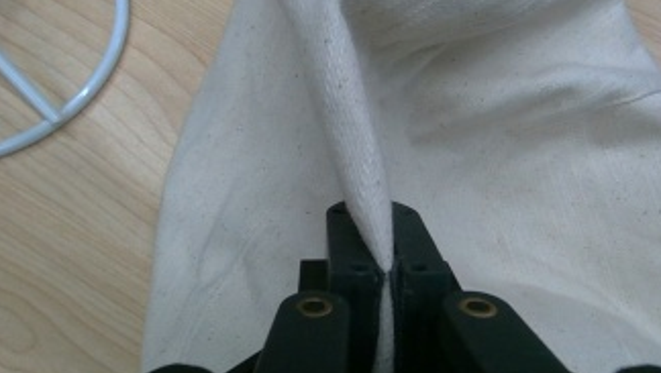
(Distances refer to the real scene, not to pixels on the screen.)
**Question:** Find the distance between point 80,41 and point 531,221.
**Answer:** roughly 20.4 cm

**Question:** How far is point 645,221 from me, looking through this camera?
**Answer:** roughly 16.0 cm

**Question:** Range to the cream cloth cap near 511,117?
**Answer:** roughly 15.6 cm

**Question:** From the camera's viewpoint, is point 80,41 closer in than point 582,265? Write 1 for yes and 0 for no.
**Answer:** 0

